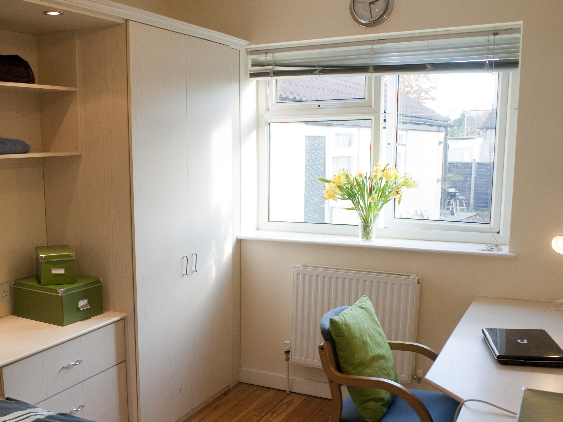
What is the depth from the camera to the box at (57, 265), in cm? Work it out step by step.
Edge pixels: (36, 265), (74, 265)
Physical span across the view ≈ 19.2 cm
Span in the image = 74 − 36 = 38 px
Focal length ≈ 630 px
Distance = focal length × physical span ÷ span in the image = 630 × 19.2 ÷ 38 = 318.3 cm
